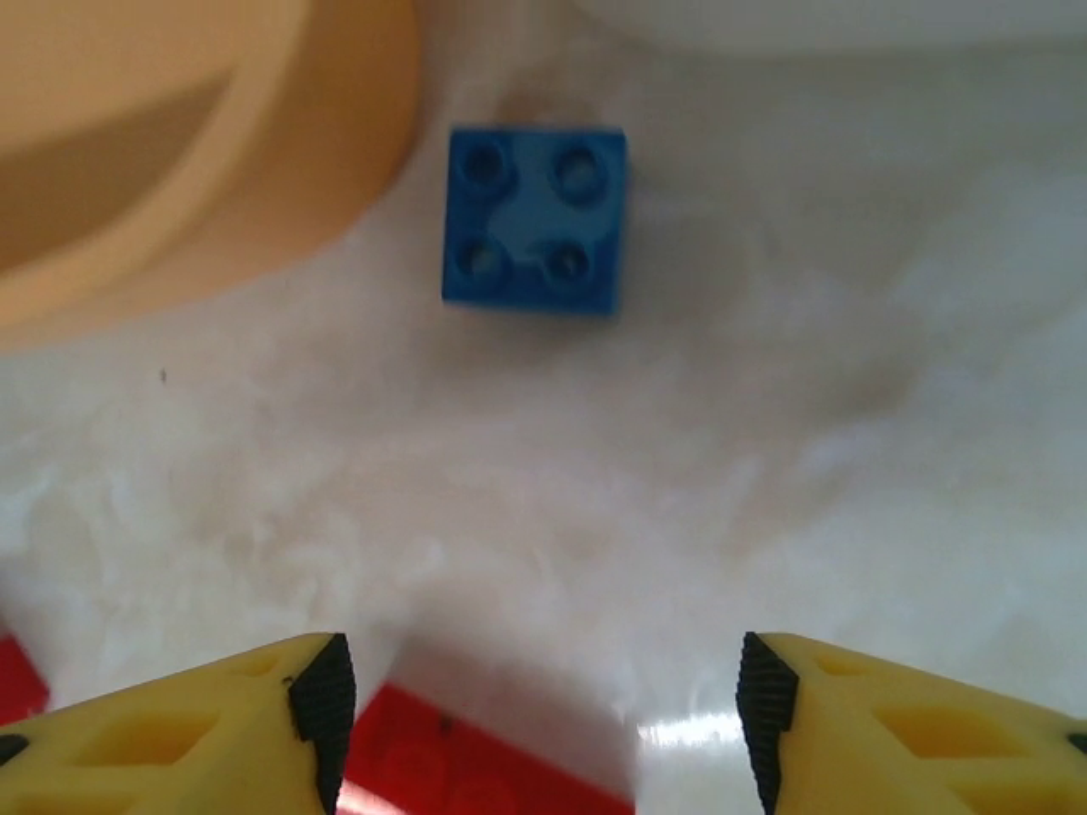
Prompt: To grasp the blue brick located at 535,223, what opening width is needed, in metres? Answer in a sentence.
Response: To grasp the blue brick located at 535,223, the gripper must open about 0.032 metres.

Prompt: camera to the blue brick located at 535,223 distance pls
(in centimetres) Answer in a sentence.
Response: The estimated depth of the blue brick located at 535,223 from the camera is 11.6 centimetres.

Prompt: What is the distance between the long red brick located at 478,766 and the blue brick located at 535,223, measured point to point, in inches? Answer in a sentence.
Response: A string stretched from the long red brick located at 478,766 to the blue brick located at 535,223 would measure 4.3 inches.

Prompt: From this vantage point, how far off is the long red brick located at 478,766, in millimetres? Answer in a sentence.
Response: The camera is separated from the long red brick located at 478,766 by 139 millimetres.

